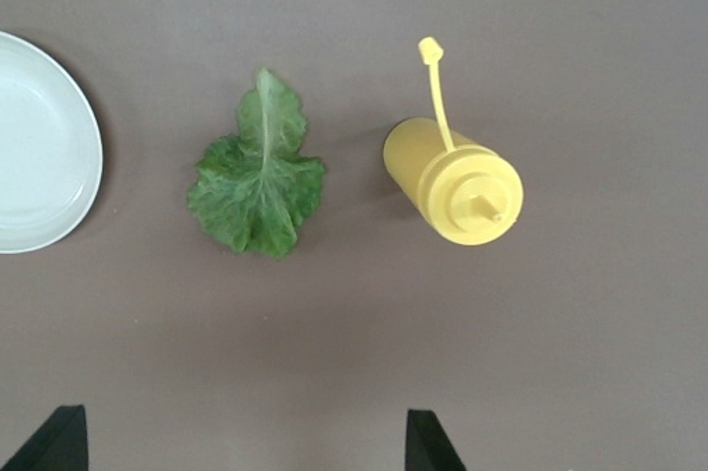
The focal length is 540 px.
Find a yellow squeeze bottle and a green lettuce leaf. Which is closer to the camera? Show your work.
Yellow squeeze bottle: at (467, 191), depth ≈ 33.7 cm
Green lettuce leaf: at (254, 194), depth ≈ 49.5 cm
Comparison: 33.7 < 49.5
Answer: yellow squeeze bottle
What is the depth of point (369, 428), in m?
0.600
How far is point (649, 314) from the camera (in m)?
0.557
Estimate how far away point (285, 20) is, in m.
0.463
